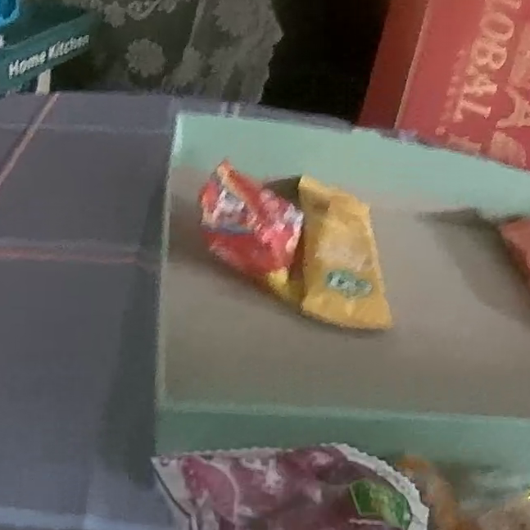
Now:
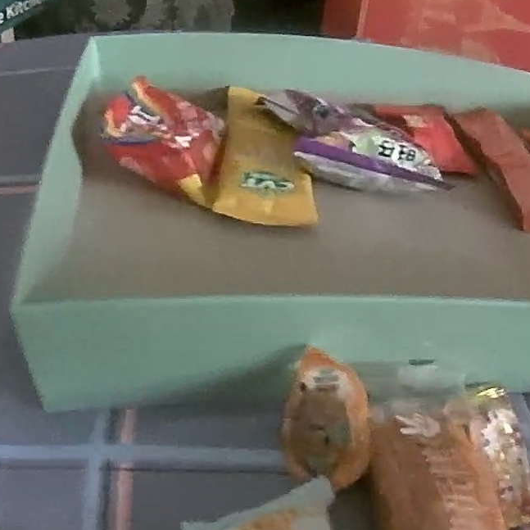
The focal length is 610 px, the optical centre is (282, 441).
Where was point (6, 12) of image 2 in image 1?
[48, 52]
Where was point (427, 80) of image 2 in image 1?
[473, 185]
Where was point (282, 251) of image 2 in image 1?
[359, 351]
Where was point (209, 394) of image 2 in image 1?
hidden
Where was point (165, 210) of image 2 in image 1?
[250, 299]
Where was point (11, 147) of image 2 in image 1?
[88, 211]
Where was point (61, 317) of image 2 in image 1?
[204, 415]
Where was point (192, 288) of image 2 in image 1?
[283, 382]
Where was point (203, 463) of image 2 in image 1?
out of view
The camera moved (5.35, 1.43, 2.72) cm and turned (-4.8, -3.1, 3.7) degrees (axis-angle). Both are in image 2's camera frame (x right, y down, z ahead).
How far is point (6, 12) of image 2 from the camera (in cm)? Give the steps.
In image 1: (48, 52)
Lens distortion: too large to triangulate
Depth by eye ≈ 62.5 cm
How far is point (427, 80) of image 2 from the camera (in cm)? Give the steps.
In image 1: (473, 185)
Lens distortion: too large to triangulate
Depth by eye ≈ 35.1 cm
